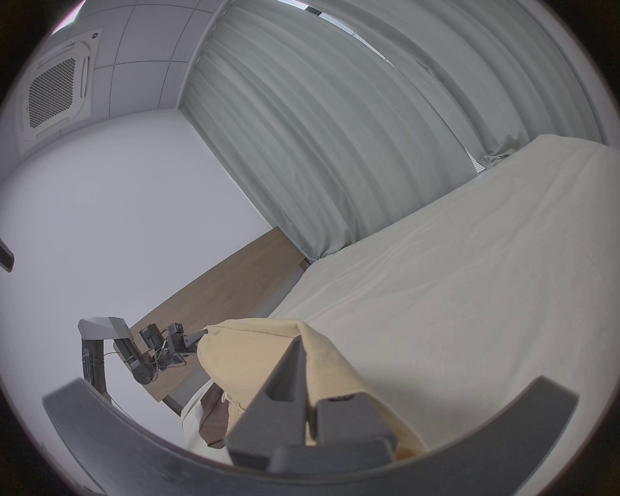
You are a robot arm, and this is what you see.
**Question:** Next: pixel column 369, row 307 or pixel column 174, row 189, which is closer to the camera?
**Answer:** Pixel column 369, row 307.

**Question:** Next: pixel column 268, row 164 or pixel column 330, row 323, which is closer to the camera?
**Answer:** Pixel column 330, row 323.

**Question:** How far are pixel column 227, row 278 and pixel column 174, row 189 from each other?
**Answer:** 87.8 cm.

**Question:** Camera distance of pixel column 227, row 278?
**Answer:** 104.8 cm.

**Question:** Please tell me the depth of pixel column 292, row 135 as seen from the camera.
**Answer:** 105.5 cm.

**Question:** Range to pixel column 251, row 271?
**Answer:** 118.1 cm.

